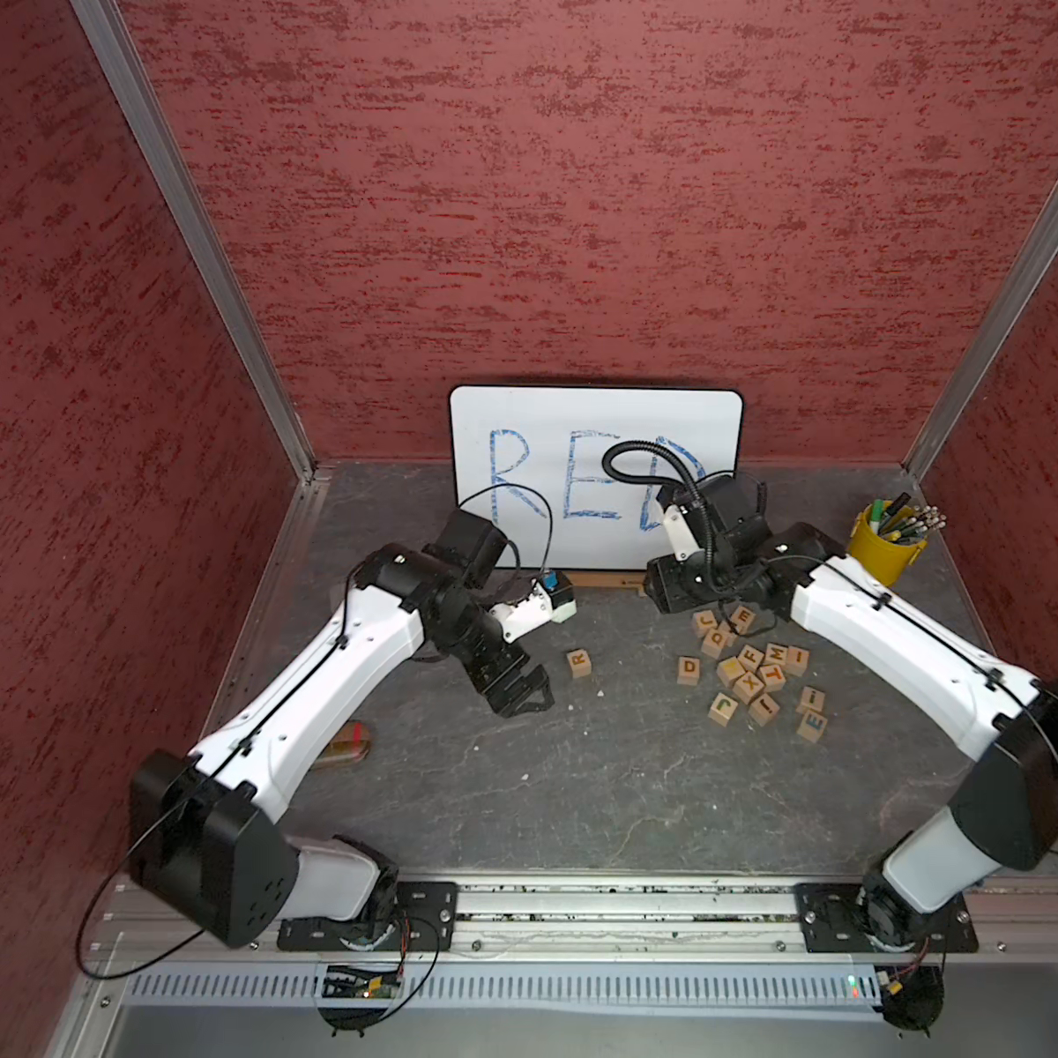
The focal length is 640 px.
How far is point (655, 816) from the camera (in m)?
0.83
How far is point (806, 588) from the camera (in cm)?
54.9
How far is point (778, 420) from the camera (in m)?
1.19
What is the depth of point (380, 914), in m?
0.67
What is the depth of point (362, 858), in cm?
64.1
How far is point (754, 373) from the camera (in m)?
1.10
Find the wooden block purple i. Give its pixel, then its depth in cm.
(764, 707), 90.1 cm
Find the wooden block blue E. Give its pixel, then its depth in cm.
(811, 725), 88.6 cm
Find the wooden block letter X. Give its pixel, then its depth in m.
(747, 688), 0.915 m
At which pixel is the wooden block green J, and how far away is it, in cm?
(723, 705), 90.0 cm
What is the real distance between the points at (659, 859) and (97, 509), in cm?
79.2
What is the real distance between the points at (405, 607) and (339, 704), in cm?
8.8
